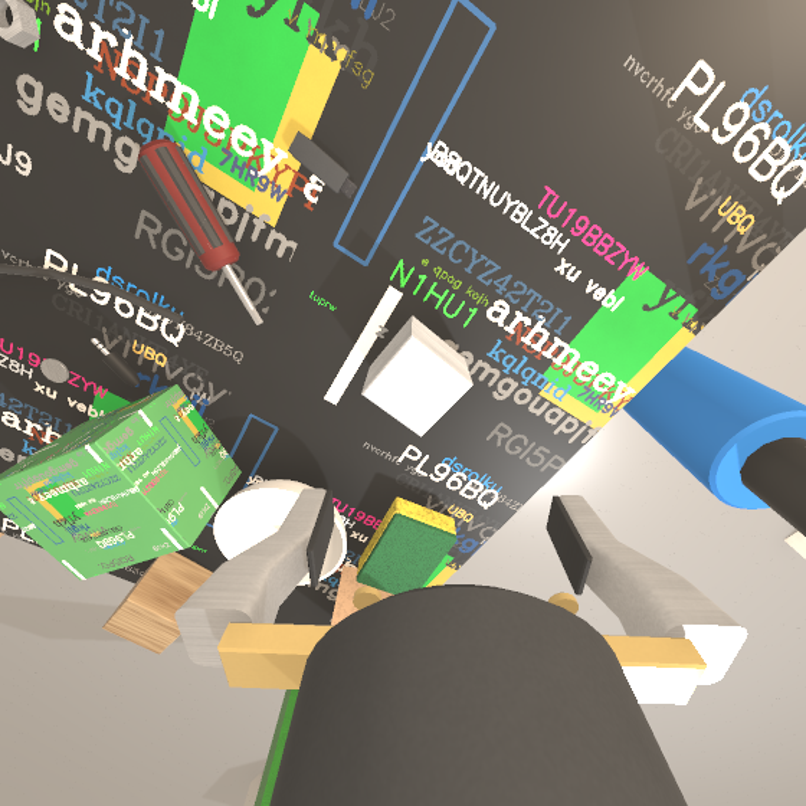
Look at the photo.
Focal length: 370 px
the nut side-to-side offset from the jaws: left by 0.21 m
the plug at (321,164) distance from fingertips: 0.20 m
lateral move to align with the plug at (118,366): left by 0.22 m
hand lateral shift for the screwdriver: left by 0.13 m
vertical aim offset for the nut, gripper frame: up by 0.18 m
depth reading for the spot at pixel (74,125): 0.21 m
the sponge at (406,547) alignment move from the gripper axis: left by 0.01 m / down by 0.17 m
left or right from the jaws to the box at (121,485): left
